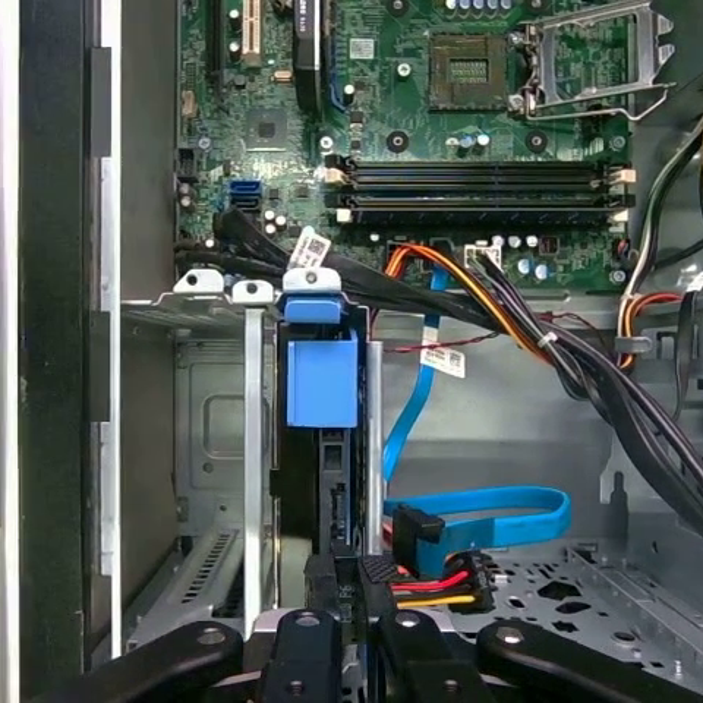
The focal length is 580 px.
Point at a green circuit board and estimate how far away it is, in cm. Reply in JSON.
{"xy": [246, 128], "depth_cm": 31.7}
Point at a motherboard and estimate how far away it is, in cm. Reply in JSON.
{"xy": [369, 123], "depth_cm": 31.6}
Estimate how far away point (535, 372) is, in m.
0.333
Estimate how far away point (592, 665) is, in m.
0.094
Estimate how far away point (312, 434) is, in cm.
18.0
